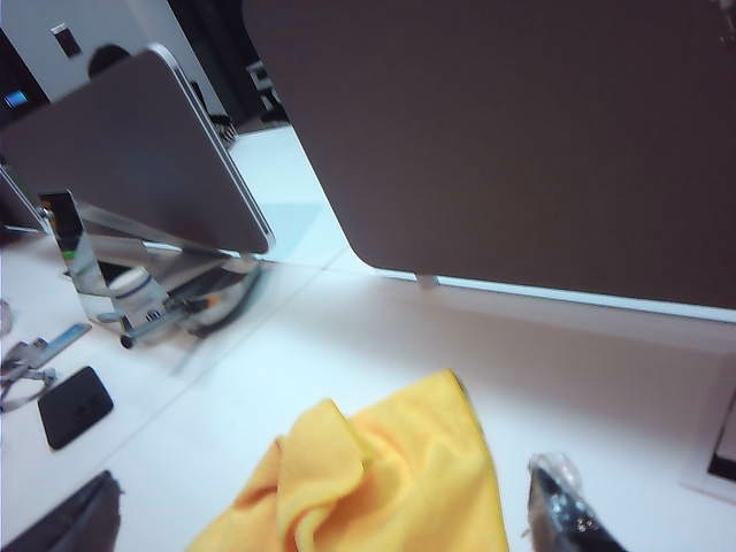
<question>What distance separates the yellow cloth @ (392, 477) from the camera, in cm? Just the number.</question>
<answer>38</answer>
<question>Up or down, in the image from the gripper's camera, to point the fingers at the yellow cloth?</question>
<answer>down</answer>
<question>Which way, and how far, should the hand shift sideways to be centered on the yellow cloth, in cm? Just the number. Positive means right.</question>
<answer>2</answer>
